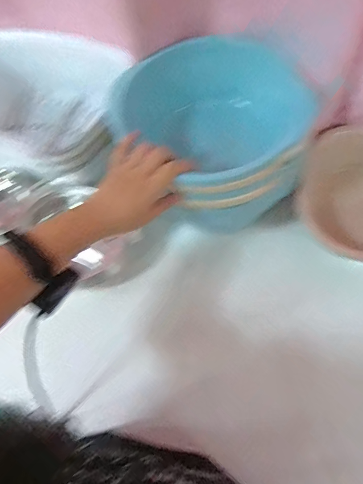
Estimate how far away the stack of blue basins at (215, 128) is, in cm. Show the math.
Endpoints: (160, 51), (289, 194)
Physical size ≈ 30.6 cm
Size in the image = √((289 - 160)² + (194 - 51)²) = 193 px
Focal length ≈ 360 px
Distance = focal length × physical size / size in the image = 360 × 30.6 / 193 = 57.1 cm
